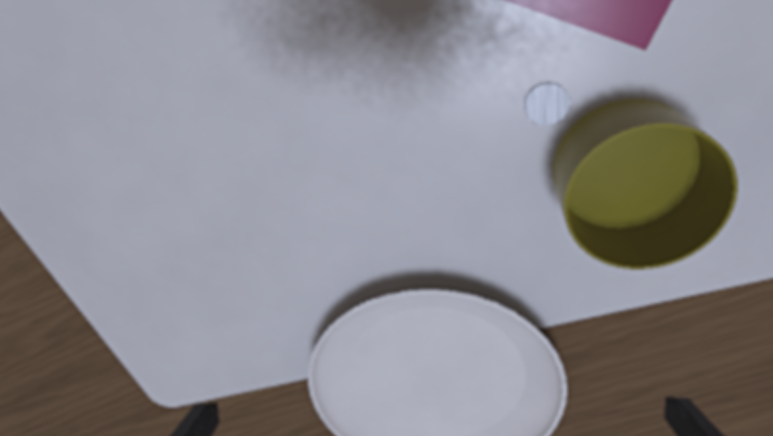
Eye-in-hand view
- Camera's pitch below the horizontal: 58°
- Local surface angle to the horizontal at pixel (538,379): 25°
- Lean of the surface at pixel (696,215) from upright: 1°
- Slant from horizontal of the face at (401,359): 0°
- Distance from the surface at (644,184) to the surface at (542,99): 3 inches
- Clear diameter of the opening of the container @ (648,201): 3 inches
